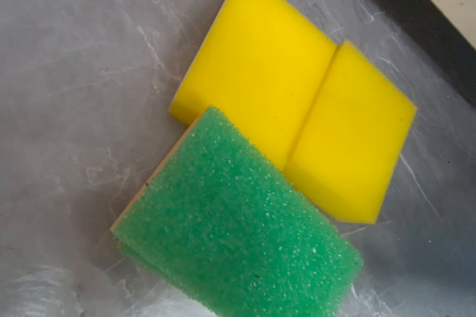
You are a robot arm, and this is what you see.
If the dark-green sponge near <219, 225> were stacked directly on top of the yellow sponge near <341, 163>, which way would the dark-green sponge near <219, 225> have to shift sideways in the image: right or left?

right

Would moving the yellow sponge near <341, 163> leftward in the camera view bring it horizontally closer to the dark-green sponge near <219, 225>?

yes

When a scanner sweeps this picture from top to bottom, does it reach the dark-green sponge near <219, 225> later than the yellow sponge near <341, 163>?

yes

